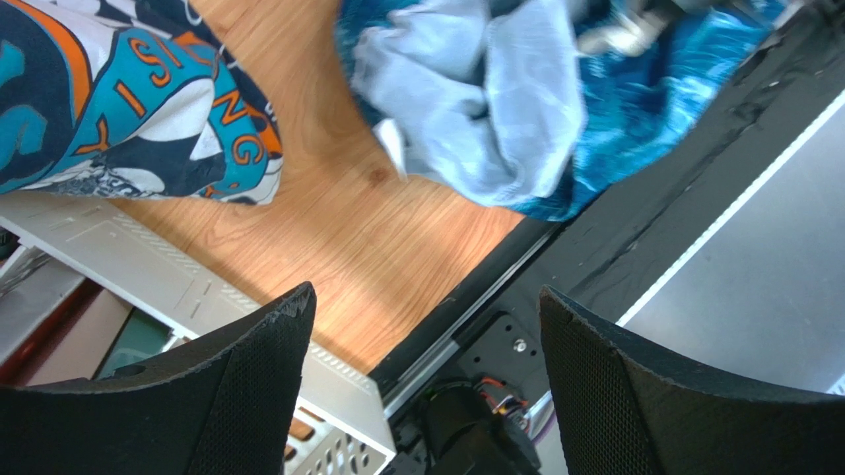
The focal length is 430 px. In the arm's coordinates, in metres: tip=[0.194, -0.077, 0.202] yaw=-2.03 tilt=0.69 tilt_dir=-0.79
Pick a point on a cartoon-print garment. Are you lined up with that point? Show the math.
Cartoon-print garment: at (139, 119)
Going straight down, the gripper lands at: (363, 211)
Gap right in the picture ≈ -0.104 m
Gap up in the picture ≈ 0.061 m
Picture right, in the arm's axes = (cos(yaw), sin(yaw)) = (cos(-2.03), sin(-2.03)) = (-0.443, -0.896)
Picture up, in the arm's axes = (-sin(yaw), cos(yaw)) = (0.896, -0.443)
Move = gap right × picture right + gap up × picture up = -0.104 × (-0.443, -0.896) + 0.061 × (0.896, -0.443) = (0.101, 0.066) m
New position = tip + move = (0.194, -0.077) + (0.101, 0.066) = (0.295, -0.011) m
Distance to move = √(0.101² + 0.066²) = 0.121 m
Lined up (within 0.02 m)? 0.121 ≥ 0.02, so no
